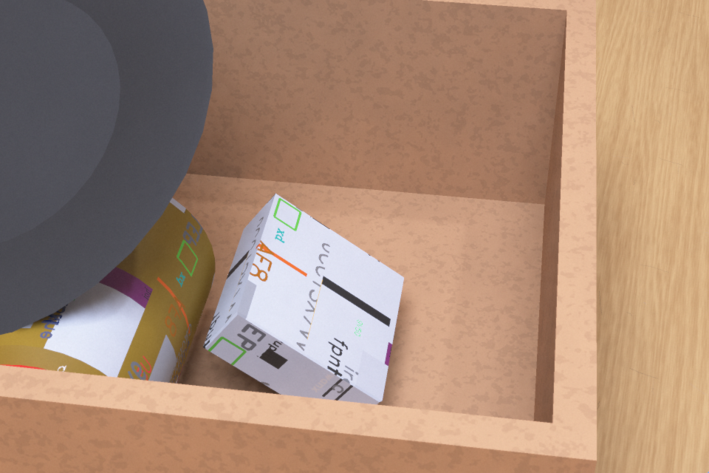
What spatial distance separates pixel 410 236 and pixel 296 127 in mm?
84

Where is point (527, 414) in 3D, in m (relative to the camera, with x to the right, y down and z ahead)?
(0.077, 0.079, 0.572)

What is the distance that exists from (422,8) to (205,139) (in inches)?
5.71

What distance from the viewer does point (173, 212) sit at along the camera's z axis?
1.848 feet

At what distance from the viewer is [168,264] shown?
0.543 metres

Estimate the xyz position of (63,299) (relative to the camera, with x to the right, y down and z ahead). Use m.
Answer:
(-0.110, 0.024, 0.488)

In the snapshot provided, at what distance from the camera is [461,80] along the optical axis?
2.142ft

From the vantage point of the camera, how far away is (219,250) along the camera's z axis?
66.2 centimetres

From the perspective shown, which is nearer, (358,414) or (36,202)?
(358,414)

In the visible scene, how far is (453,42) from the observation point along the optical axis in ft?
2.099

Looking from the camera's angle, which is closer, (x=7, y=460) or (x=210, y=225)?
(x=7, y=460)

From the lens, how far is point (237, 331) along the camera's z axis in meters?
0.533

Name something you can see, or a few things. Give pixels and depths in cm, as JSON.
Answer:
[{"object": "box", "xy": [306, 310], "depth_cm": 55.4}]

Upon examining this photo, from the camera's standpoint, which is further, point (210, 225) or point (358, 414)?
point (210, 225)

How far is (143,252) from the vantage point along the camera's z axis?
0.536 m

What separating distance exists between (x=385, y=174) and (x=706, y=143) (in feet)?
0.634

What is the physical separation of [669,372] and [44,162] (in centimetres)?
29.6

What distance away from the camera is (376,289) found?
592mm
